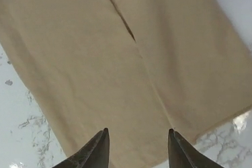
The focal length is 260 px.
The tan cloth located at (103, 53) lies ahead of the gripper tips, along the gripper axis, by 14 cm.
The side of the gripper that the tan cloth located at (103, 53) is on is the left.
